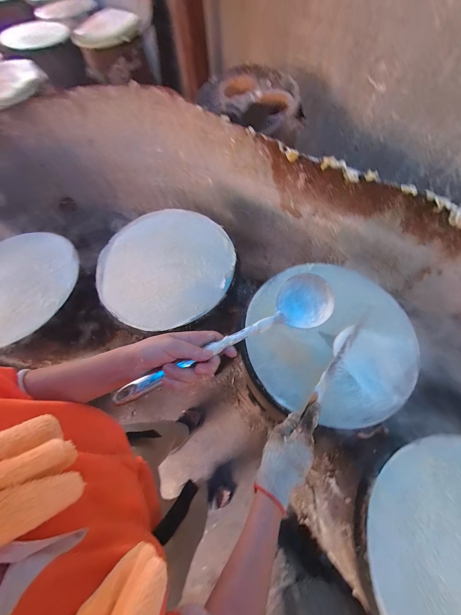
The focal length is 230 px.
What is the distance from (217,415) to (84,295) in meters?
0.92

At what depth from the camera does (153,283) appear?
60.7cm

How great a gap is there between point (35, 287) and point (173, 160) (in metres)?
0.70

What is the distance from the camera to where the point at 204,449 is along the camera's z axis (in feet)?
3.85

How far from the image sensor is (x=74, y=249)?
27.43 inches

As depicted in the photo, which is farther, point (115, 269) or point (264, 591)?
point (115, 269)

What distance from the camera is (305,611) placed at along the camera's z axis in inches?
24.41

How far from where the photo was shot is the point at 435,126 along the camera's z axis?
65.7 centimetres

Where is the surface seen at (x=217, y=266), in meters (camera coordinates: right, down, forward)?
(-0.033, -0.109, 0.619)

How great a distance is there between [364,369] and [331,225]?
0.46m

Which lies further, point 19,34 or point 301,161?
point 19,34

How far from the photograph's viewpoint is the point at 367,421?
451 millimetres

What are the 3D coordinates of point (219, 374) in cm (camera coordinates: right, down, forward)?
(-6.2, 38.4, 132.5)

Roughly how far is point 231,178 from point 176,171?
35.3cm

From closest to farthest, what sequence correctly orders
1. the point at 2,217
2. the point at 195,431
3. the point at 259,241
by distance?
1. the point at 2,217
2. the point at 259,241
3. the point at 195,431

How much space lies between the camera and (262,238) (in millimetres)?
999

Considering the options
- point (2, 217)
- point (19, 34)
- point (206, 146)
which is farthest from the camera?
point (19, 34)

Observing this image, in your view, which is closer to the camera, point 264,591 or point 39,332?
point 264,591

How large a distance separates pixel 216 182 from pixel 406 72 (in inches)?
24.51

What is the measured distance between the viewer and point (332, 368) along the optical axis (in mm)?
466

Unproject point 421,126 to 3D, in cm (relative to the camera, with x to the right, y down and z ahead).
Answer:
(56.2, -53.0, 68.2)

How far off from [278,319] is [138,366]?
21.9 cm

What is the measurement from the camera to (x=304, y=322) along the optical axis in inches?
15.36
